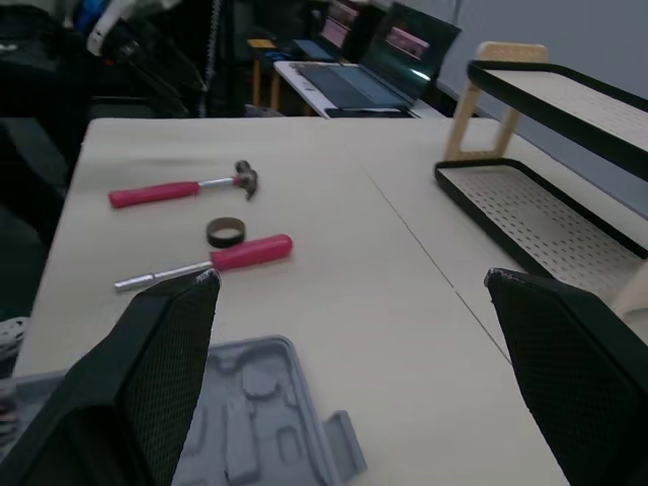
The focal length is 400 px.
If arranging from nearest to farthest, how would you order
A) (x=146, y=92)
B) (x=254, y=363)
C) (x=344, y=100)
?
1. (x=254, y=363)
2. (x=146, y=92)
3. (x=344, y=100)

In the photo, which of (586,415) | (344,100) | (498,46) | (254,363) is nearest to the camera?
(586,415)

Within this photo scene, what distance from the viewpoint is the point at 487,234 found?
1.626 ft

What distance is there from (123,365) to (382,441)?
260 mm

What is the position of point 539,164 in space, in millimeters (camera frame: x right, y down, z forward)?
(362, -139, 666)

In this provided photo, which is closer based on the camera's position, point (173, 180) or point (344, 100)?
point (173, 180)

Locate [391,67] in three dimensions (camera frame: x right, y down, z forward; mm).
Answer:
(192, -519, 1142)

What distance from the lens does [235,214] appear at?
1.534 feet

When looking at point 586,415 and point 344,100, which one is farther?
point 344,100

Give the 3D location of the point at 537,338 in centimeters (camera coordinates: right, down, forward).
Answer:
(4.4, 1.9, 8.1)

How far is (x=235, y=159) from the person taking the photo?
56.5 cm

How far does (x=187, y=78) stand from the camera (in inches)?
17.38

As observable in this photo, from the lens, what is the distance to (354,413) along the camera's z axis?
0.963ft

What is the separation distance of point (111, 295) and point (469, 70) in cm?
47.3

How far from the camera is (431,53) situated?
1.029 metres

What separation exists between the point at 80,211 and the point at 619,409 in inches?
19.72

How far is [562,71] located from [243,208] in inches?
18.23

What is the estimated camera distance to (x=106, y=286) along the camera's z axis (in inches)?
14.27

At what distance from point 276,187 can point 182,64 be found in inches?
7.03

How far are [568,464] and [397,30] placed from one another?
49.84 inches

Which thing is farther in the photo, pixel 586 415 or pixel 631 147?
pixel 631 147

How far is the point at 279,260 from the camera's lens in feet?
1.362

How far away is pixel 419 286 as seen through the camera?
41.2cm
